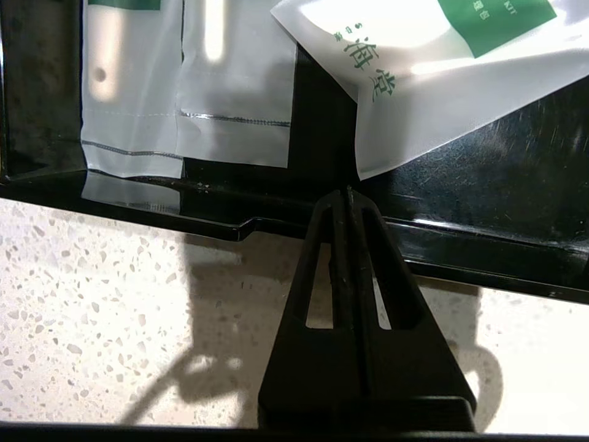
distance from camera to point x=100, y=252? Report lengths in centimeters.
I'd say 17.2 centimeters.
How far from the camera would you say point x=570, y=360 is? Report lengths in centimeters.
Maybe 14.7 centimeters.
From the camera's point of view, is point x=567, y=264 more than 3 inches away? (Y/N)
Y.
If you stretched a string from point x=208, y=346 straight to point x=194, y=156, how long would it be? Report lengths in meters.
Best guess: 0.079 meters.
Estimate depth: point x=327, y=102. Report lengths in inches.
Somewhere near 5.6 inches.
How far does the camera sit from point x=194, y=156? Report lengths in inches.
Estimated at 6.1 inches.
